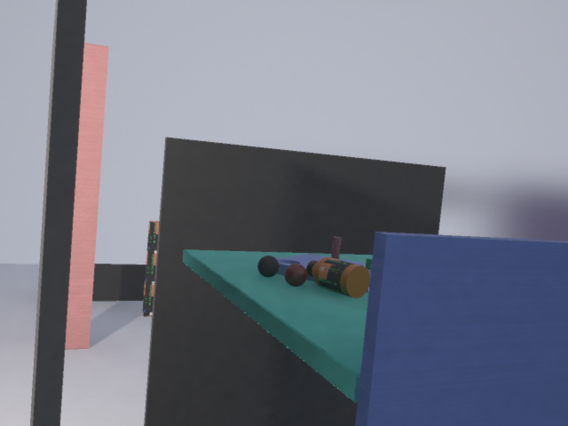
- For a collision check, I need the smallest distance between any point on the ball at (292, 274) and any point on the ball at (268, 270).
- 0.039 m.
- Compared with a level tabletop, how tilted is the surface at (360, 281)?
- 90 degrees.
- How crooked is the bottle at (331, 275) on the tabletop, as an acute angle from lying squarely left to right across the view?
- 53 degrees.
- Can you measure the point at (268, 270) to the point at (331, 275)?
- 0.133 m.
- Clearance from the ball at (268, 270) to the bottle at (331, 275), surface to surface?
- 0.054 m.
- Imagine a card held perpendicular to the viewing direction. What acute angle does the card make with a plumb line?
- 4 degrees.
